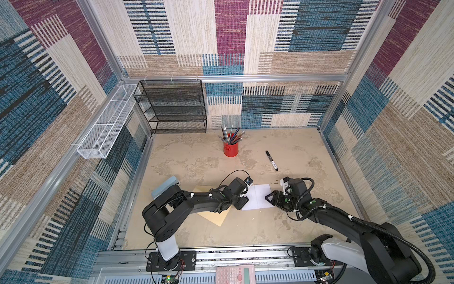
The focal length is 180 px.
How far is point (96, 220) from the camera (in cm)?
76.9
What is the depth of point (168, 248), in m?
0.587
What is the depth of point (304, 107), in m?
1.141
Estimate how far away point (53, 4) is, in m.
0.587
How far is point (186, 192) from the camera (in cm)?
53.7
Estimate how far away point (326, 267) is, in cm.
73.4
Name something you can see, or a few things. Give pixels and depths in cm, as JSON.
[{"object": "black wire shelf rack", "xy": [168, 106], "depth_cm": 110.5}, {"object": "pink calculator", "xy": [233, 274], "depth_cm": 70.7}, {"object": "red pen cup", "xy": [230, 149], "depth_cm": 103.6}]
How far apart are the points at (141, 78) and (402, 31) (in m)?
1.142
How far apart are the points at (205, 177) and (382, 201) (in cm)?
83.8
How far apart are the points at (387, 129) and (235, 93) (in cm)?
73.4
